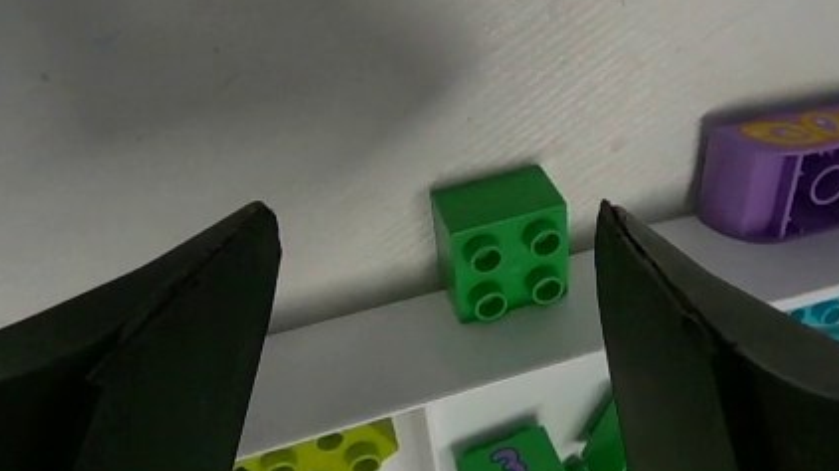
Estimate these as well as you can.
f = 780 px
To get to the curved purple brick at (804,165), does the small green brick at (498,247) need to travel up or down in the frame?
up

Does the small green brick at (498,247) span more than 2 centimetres in width? Write 1 for yes and 0 for no.
1

Which way along the image's horizontal axis does the curved purple brick at (804,165) need to go to meet the tray at (370,344)? Reply with left or right.
left

Which way, left or right, should the curved purple brick at (804,165) be dragged across the image to reach the small green brick at (498,247)?
left

can you tell me if the small green brick at (498,247) is down or up from the tray at (370,344) in the picture?
up

